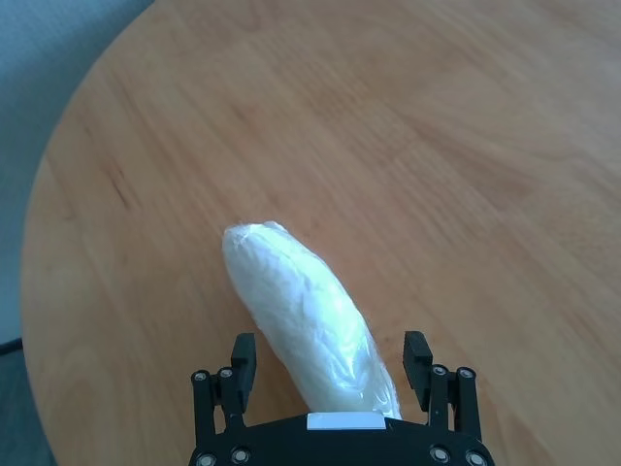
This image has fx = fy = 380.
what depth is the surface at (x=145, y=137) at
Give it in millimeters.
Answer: 284 mm
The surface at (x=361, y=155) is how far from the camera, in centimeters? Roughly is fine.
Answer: 26 cm
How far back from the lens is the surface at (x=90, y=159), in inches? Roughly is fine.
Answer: 11 in
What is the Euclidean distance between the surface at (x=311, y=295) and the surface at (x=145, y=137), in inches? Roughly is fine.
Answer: 8 in
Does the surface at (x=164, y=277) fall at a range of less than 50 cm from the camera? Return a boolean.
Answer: true
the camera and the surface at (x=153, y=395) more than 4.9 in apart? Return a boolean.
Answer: true
